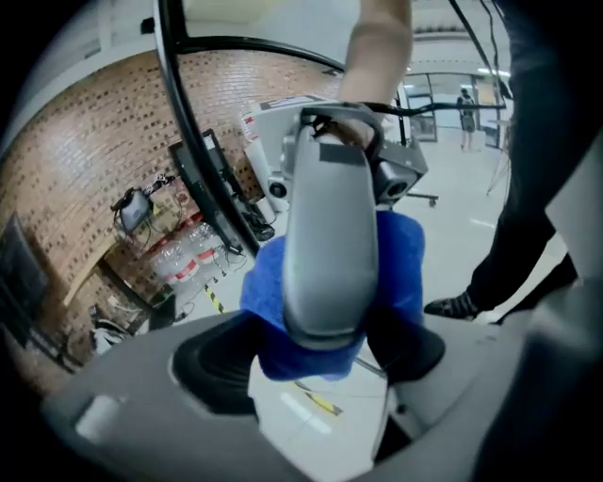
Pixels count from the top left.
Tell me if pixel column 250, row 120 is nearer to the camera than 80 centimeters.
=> No
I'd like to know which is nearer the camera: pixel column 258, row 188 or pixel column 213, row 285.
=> Pixel column 213, row 285
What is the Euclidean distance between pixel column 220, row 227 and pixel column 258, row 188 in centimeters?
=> 81.6 centimeters
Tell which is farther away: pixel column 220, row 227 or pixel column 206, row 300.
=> Pixel column 220, row 227
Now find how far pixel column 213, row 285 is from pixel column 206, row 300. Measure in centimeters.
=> 13.9 centimeters
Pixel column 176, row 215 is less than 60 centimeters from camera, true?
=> No
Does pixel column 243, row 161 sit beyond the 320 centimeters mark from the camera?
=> No
